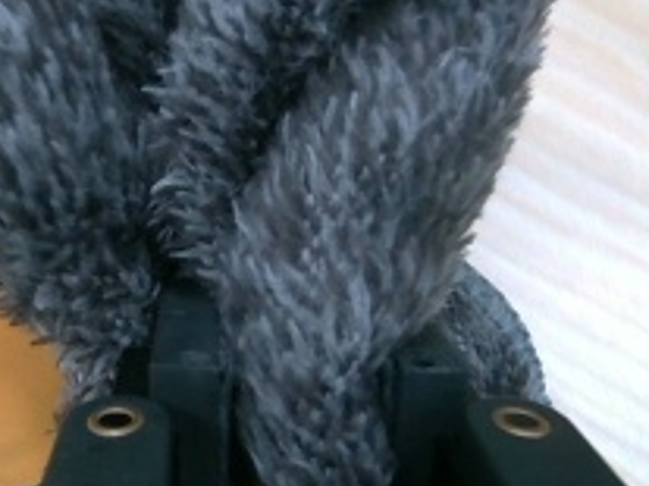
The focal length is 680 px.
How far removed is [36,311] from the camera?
79 millimetres

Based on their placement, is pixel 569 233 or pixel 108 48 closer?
pixel 108 48

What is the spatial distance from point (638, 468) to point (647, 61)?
0.14 metres

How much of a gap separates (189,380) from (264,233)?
19 millimetres

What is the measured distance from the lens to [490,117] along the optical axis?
79mm

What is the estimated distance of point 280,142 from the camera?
0.08m

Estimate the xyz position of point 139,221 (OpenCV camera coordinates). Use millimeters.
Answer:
(-23, -3, 83)

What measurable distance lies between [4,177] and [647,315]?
0.623 feet

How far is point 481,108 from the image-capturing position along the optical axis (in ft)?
0.26

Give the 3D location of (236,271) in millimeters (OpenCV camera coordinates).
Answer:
(-11, 3, 81)

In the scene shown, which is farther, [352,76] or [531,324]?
[531,324]

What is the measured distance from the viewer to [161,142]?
0.08m

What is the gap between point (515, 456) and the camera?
6.8 cm

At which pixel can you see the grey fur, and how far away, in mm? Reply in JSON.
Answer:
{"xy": [264, 95], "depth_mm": 79}

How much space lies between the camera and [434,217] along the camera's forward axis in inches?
3.13

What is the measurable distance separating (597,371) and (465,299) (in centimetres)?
11.3

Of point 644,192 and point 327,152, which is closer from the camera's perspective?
point 327,152

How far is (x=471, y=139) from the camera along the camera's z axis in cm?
7.8
